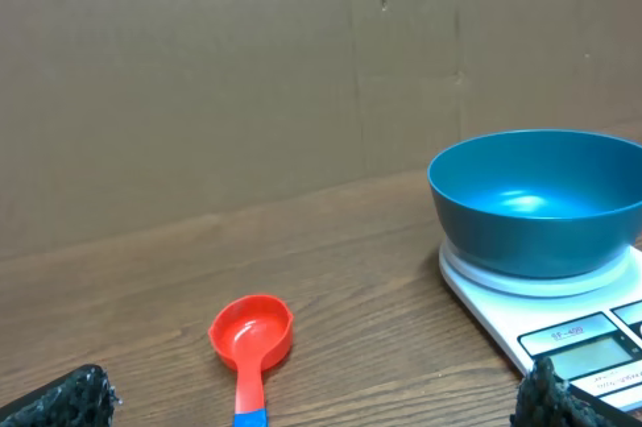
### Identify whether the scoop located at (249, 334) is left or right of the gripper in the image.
In this image, the scoop located at (249, 334) sits on the gripper's left.

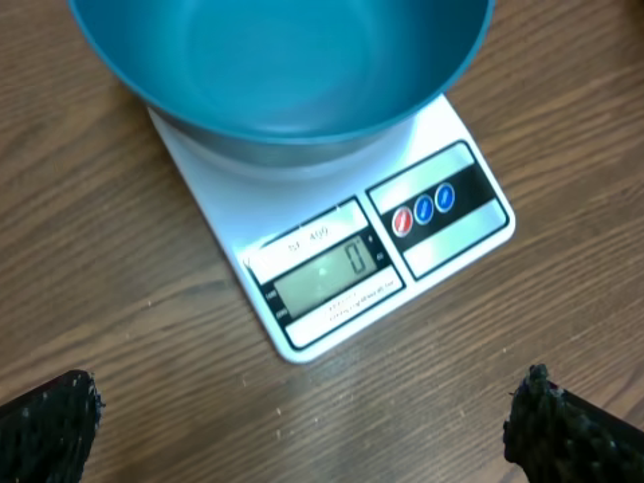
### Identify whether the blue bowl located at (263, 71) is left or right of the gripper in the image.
In this image, the blue bowl located at (263, 71) sits on the gripper's left.

